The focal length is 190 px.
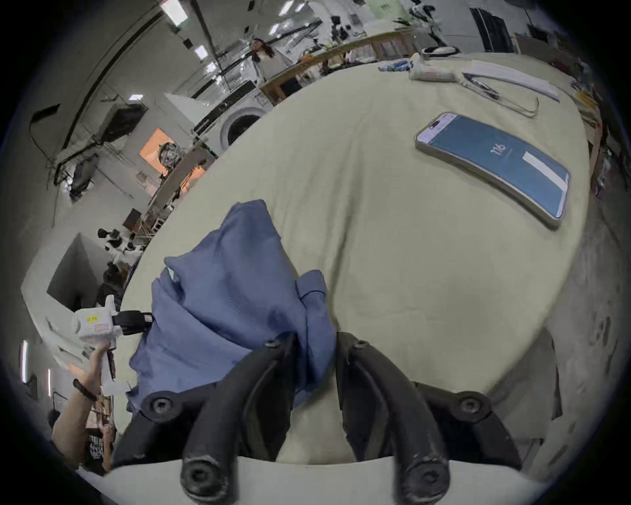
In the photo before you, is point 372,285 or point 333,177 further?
point 333,177

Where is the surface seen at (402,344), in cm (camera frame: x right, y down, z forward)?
(5.0, 5.3, 9.2)

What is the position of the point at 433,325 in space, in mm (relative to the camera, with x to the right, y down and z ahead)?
(67, 41, 87)

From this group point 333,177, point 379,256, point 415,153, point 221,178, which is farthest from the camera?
point 221,178

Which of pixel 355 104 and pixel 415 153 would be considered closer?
pixel 415 153

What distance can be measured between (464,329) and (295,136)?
382mm

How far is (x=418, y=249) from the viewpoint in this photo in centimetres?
11.0

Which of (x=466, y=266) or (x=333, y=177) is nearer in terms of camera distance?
(x=466, y=266)

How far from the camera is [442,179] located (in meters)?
0.120

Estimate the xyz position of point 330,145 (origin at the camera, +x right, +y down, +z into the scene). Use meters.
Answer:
(0.021, -0.148, 0.230)

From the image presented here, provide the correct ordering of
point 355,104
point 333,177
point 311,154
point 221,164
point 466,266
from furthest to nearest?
point 221,164 → point 355,104 → point 311,154 → point 333,177 → point 466,266

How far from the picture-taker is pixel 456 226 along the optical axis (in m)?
0.102

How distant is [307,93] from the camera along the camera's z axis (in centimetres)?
61.4

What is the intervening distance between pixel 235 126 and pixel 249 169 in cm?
122.1

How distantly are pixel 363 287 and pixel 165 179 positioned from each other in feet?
6.375

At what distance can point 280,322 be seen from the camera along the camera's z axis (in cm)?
11.2

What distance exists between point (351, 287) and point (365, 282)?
1.1cm

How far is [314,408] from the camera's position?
0.330 ft

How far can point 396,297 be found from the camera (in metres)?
0.106

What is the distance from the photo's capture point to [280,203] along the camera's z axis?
220 millimetres

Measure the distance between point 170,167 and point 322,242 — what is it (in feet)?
6.210

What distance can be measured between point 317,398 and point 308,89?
104.8 centimetres

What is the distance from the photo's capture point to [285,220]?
0.647 feet
